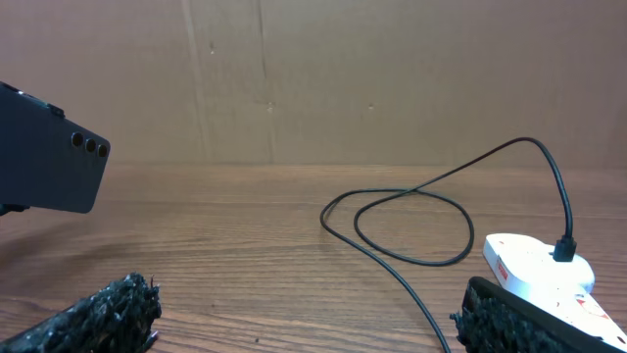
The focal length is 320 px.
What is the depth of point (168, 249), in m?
0.414
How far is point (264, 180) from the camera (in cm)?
57.8
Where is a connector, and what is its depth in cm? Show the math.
Position in the image: (566, 244)
Edges: (562, 261), (567, 237)
Apparent size = √((567 - 562)² + (261 - 237)²) = 25 px
True size ≈ 2.4 cm
Distance from the camera = focal length × true size / apparent size = 320 × 2.4 / 25 = 30.7 cm
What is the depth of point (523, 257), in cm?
30.2
